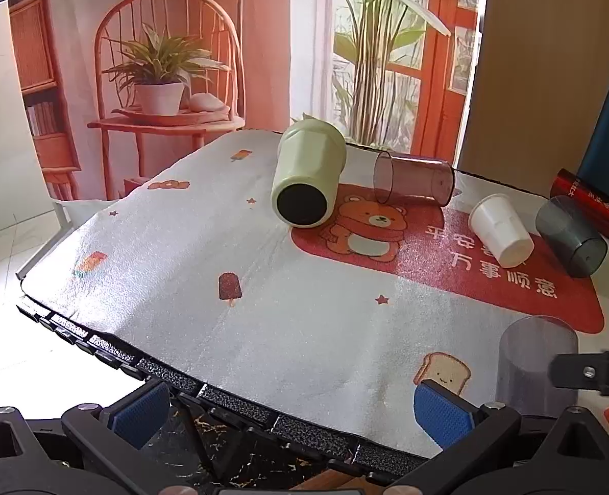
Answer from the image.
What depth would a depth sensor at the camera report for point x=240, y=298, in millimeters? Number only.
338
Compare the depth of point x=6, y=345 and point x=123, y=217; which is closer to the camera?
point x=123, y=217
Point x=227, y=92 is how far from the camera, in millimeters? Number only.
832
